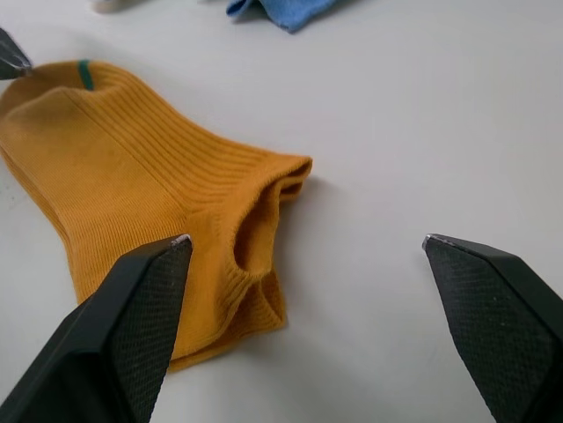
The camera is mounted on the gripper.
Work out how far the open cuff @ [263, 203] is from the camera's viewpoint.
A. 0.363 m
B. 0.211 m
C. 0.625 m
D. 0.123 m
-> D.
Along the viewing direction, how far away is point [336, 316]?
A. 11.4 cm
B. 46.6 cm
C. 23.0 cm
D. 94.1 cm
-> A.
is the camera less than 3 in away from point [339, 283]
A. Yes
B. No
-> B.
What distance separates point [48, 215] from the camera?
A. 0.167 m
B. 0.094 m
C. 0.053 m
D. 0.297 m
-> A.
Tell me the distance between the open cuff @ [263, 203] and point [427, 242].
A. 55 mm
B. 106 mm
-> A.
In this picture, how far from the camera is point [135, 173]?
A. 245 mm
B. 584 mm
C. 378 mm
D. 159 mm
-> D.
